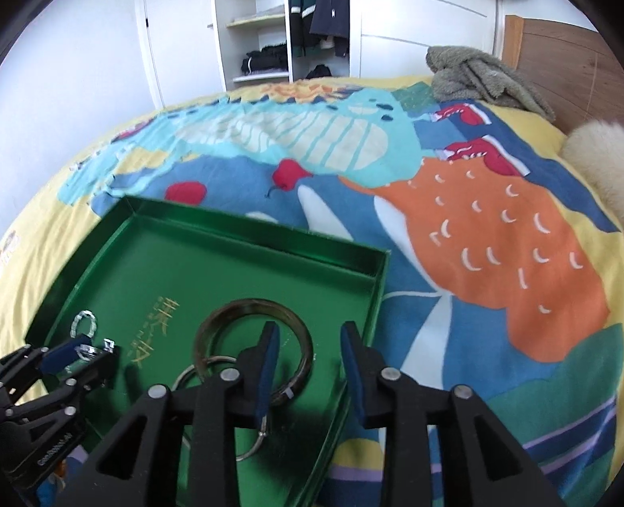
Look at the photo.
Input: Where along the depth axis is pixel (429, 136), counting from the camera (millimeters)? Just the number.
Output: 337
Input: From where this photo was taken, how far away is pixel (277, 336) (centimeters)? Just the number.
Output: 11.1
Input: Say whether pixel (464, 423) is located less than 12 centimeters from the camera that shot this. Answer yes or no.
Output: yes
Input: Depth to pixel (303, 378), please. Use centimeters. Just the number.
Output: 12.8
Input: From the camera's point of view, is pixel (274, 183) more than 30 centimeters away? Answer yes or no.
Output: no
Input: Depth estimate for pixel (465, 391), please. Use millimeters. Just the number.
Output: 63
